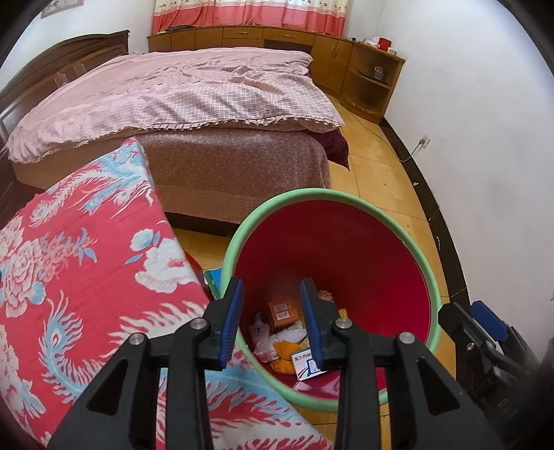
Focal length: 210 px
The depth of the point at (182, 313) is 13.8 cm.
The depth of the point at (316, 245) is 30.3 cm.
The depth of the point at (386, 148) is 153.0 cm.
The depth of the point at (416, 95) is 114.7 cm.
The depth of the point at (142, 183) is 21.3 cm.
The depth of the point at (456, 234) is 80.8 cm.
